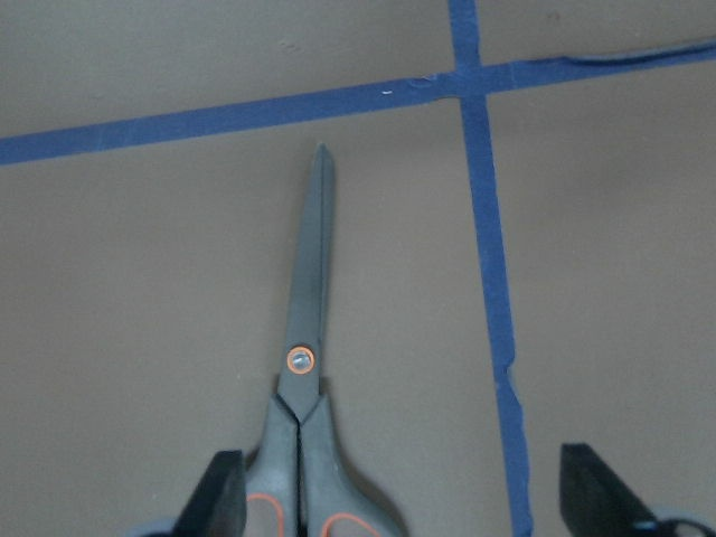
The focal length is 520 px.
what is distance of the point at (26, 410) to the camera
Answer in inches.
8.3 inches
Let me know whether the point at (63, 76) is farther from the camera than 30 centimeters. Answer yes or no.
no
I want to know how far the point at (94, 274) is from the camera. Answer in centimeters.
20.3 centimeters
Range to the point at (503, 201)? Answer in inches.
7.8 inches
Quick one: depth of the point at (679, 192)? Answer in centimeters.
19.8 centimeters
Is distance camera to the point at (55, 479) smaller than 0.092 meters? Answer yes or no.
no
